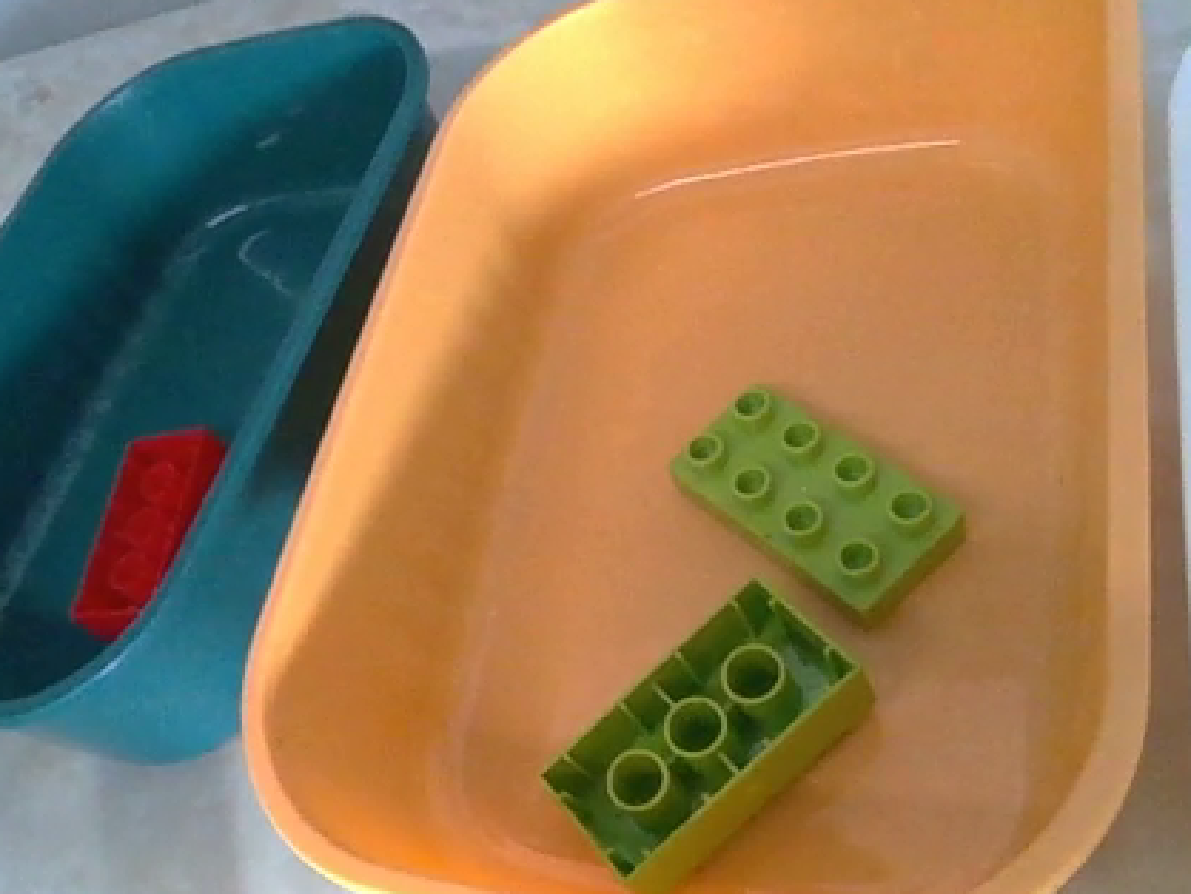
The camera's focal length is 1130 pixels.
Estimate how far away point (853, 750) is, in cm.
23.4
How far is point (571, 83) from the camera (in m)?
0.31
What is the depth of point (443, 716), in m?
0.28
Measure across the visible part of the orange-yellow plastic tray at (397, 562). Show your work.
Physical size: about 16.1 cm
Edge pixels: (323, 442), (1143, 442)
Size in pixels = 1143 - 323 = 820 px
